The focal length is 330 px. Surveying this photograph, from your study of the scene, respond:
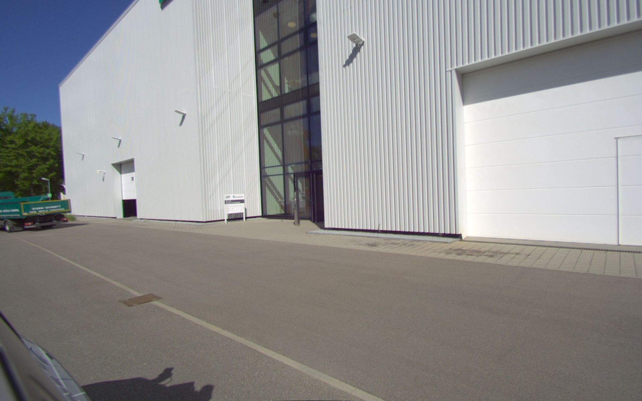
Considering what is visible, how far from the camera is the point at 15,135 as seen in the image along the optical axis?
159 ft

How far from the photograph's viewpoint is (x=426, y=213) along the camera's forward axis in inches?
368

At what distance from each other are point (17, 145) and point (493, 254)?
198 ft

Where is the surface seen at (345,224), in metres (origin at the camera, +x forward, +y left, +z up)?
(11.24, -0.98, -0.83)

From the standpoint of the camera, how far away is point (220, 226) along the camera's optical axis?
1723 centimetres

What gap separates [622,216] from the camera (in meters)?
7.08

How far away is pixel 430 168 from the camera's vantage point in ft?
30.1

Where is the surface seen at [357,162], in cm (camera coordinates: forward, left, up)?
(1079, -135, 116)

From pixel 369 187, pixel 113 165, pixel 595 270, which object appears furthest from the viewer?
pixel 113 165

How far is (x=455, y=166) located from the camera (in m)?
8.77

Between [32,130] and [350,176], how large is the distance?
58.4 m

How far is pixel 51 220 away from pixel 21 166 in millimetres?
35235

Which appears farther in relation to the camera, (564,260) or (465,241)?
(465,241)

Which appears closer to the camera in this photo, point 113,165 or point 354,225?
point 354,225

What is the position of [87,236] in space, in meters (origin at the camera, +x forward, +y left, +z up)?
(16.18, 11.11, -1.72)

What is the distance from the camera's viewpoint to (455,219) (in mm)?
8797

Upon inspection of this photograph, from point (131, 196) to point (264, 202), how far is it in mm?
12599

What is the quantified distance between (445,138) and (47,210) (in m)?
22.8

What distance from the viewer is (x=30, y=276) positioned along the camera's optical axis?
292 inches

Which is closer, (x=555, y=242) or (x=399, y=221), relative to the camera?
(x=555, y=242)

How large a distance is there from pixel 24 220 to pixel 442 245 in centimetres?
2266

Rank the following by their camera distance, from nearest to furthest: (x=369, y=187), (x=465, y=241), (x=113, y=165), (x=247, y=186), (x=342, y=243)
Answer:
(x=465, y=241) → (x=342, y=243) → (x=369, y=187) → (x=247, y=186) → (x=113, y=165)

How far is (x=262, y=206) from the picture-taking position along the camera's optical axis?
20315 millimetres
